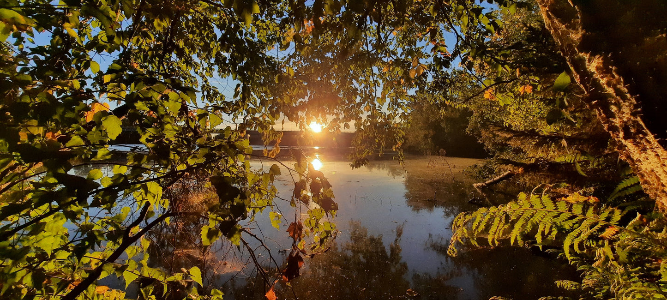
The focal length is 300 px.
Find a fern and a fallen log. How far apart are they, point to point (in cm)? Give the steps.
Fern: at (538, 223), depth ≈ 108.4 cm
Fallen log: at (491, 183), depth ≈ 495.4 cm
Difference in the image plane ≈ 190.6 cm
Depth difference = 495.4 − 108.4 = 387.0 cm
Distance = √(difference in the image plane² + depth difference²) = √(190.6² + 387.0²) = 431.4 cm
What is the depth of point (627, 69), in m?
0.594
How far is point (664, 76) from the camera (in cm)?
58.0
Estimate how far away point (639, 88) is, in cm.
59.6
